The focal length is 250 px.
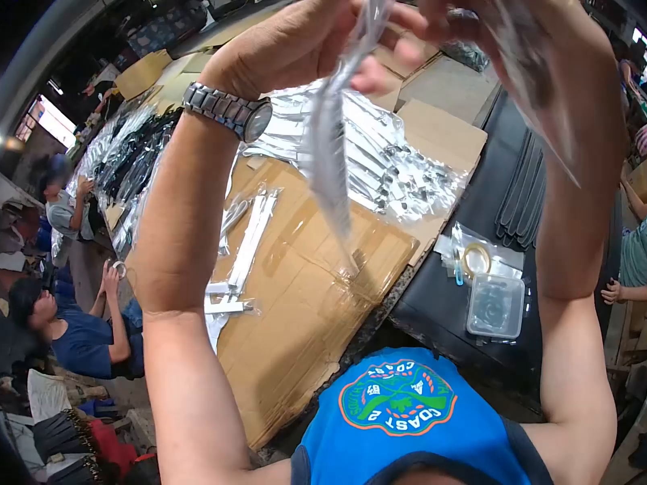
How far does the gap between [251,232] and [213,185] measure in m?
0.581

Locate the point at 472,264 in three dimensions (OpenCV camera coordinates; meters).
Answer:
(0.421, 0.058, 0.614)

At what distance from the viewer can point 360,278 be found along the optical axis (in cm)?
63.2

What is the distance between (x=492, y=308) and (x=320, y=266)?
485 millimetres

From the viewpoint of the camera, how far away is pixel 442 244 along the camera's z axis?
0.647m

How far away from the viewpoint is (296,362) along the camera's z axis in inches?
23.25

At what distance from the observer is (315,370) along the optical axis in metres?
0.579

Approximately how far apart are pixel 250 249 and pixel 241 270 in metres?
0.068

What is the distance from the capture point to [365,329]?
0.604 metres

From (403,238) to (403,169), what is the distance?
206 millimetres

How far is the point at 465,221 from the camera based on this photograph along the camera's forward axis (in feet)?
2.123

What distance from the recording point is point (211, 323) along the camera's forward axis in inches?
26.14

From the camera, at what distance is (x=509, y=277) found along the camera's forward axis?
1.823 ft

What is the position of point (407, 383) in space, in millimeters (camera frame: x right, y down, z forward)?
(123, 210, 312)

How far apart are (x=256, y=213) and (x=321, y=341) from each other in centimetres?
43.5

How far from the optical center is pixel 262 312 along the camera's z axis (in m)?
0.652

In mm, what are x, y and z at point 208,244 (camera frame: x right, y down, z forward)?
(-107, 0, 214)
